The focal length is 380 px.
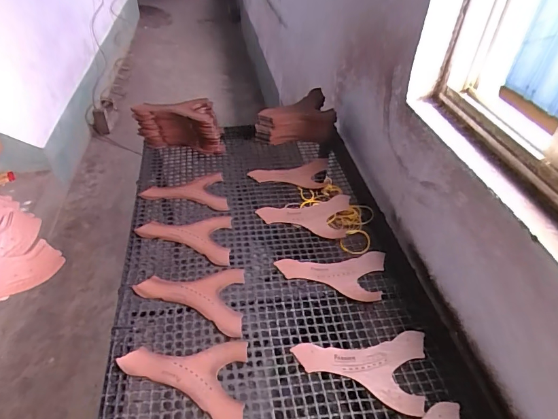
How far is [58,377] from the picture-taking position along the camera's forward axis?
1275mm

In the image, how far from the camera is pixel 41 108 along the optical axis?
1.728m

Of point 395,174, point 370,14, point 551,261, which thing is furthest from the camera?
point 370,14

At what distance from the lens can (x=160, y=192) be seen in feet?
3.069

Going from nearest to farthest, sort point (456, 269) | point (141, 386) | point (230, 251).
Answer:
point (141, 386) → point (456, 269) → point (230, 251)

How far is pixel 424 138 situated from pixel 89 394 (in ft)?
4.341

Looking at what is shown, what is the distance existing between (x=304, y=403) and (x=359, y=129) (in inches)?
31.08

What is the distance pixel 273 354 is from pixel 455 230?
1.281 ft

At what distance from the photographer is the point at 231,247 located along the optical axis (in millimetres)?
820

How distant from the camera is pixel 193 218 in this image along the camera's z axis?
88.0 centimetres

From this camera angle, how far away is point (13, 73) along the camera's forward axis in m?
1.592

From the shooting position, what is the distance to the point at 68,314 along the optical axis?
146.2 cm

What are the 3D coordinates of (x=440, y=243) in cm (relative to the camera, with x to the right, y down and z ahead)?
(30.7, 6.7, 75.3)

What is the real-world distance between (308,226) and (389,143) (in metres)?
0.281

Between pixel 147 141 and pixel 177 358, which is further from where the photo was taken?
pixel 147 141

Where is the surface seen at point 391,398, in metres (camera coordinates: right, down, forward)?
(0.174, 0.297, 0.598)

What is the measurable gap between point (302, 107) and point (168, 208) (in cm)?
49.0

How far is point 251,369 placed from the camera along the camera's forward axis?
622 mm

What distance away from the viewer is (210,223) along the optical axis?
33.97 inches

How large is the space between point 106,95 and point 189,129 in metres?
1.676

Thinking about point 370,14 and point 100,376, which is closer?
point 370,14

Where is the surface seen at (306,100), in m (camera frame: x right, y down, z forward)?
(0.076, -0.319, 1.138)

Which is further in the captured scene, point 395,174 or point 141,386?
point 395,174
